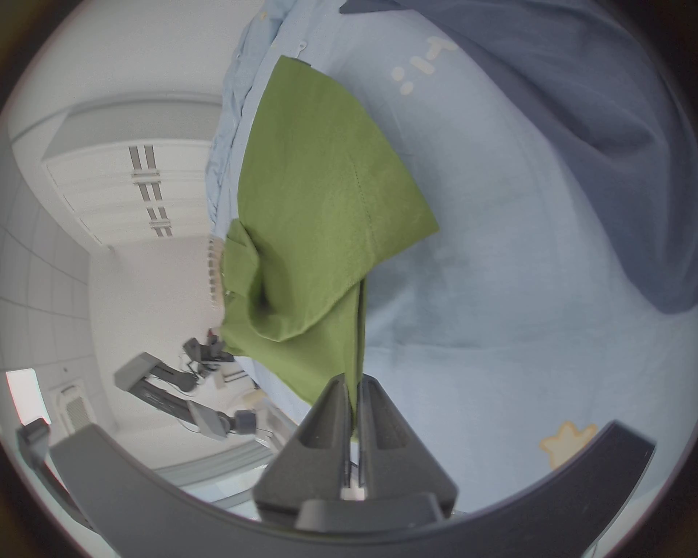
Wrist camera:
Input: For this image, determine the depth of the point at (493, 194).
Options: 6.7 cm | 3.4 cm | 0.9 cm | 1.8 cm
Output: 6.7 cm
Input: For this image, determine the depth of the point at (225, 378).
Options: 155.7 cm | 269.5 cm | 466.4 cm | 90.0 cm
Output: 269.5 cm
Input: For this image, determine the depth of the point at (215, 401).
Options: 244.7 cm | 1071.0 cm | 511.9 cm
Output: 244.7 cm
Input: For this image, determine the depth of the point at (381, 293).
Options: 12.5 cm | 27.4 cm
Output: 12.5 cm
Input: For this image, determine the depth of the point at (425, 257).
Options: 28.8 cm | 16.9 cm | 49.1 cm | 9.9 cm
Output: 9.9 cm
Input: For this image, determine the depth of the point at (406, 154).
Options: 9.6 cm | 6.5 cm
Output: 9.6 cm
